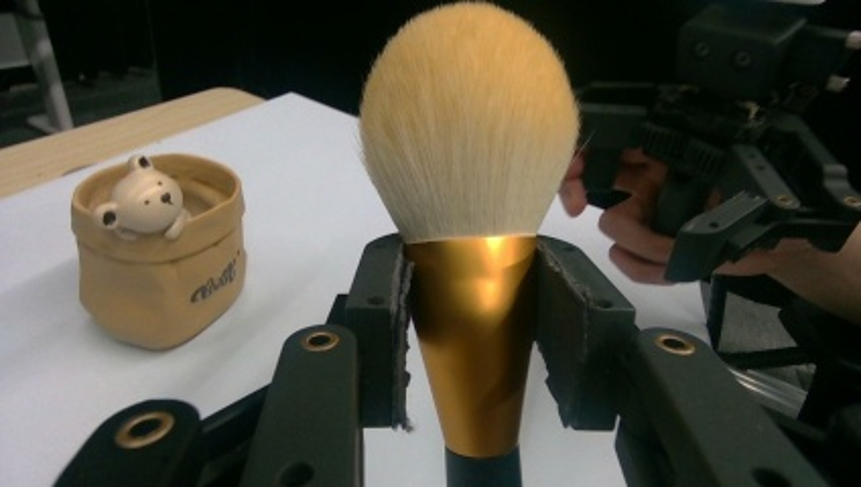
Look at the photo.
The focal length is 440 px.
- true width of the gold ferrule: 2.2 cm
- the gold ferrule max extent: 4.3 cm
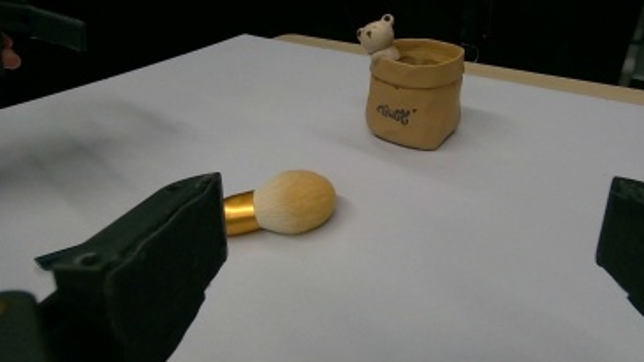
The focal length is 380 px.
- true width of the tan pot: 7.7 cm
